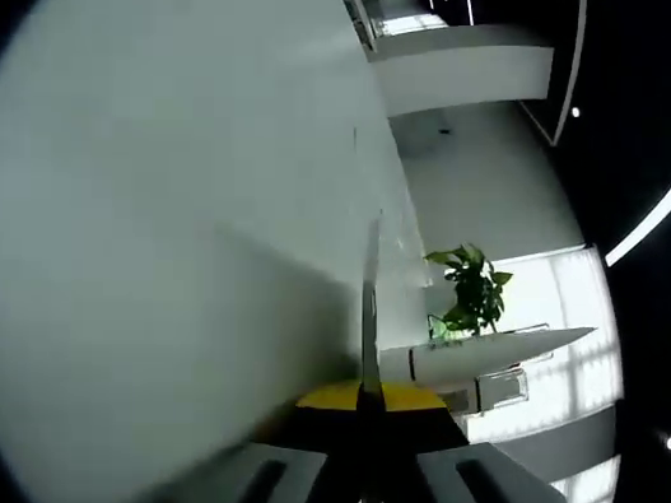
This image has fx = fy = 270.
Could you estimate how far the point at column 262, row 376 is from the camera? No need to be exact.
0.1 m

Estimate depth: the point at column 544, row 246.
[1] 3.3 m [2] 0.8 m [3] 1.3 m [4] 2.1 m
4

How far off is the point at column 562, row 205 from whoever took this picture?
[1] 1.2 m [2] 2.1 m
2

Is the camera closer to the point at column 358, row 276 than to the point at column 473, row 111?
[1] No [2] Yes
2

